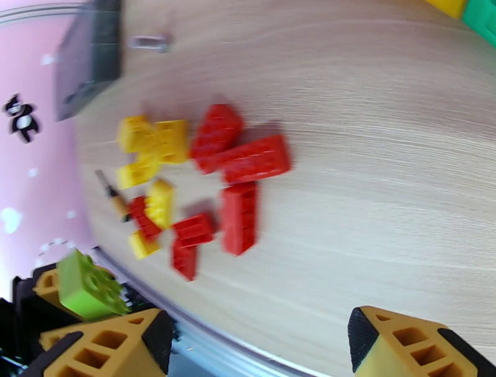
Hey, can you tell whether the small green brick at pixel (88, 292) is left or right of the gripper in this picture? left
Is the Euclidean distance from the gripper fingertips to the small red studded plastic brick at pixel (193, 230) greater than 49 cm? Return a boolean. false
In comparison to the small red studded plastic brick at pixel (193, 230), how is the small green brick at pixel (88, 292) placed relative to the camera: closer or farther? closer
